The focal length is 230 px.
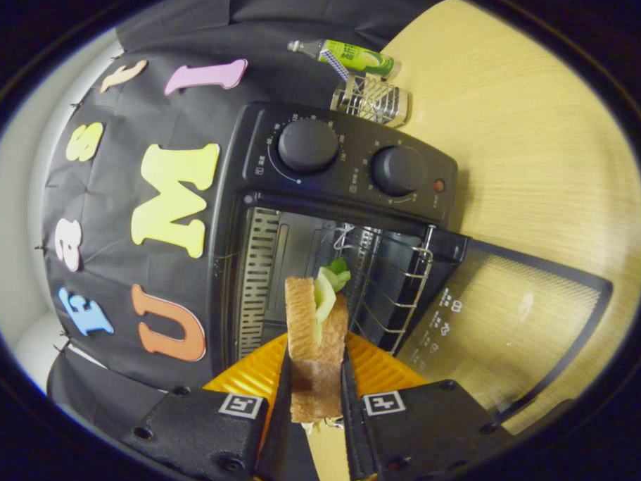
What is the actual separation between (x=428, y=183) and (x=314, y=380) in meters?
0.167

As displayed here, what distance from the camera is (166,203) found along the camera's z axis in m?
0.532

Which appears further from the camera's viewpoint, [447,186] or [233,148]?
[447,186]

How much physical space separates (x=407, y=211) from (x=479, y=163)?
3.76 inches

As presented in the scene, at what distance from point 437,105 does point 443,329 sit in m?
0.277

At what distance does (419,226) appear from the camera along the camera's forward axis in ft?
0.542

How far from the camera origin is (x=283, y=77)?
0.519 meters

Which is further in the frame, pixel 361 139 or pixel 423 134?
pixel 423 134

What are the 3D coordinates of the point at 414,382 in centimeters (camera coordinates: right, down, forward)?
(4.1, 7.0, 7.2)

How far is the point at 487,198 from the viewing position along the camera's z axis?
0.144 metres

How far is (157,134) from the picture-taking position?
19.74 inches

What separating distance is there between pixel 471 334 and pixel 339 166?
17.3 cm

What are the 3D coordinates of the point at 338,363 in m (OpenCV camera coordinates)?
(0.009, 0.069, 0.095)

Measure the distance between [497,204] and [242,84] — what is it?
2.432ft

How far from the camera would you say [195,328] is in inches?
21.56

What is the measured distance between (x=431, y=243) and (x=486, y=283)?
0.196 ft

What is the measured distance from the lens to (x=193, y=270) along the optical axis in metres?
0.549

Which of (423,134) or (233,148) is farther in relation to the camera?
(423,134)

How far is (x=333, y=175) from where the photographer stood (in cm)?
13.9

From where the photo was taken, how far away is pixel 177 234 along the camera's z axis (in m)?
0.541

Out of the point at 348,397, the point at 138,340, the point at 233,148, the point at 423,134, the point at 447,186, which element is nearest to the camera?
the point at 348,397

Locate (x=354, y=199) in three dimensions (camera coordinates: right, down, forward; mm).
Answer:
(23, -31, 145)

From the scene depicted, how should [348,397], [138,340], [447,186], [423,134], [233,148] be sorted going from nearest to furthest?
[348,397]
[233,148]
[447,186]
[423,134]
[138,340]
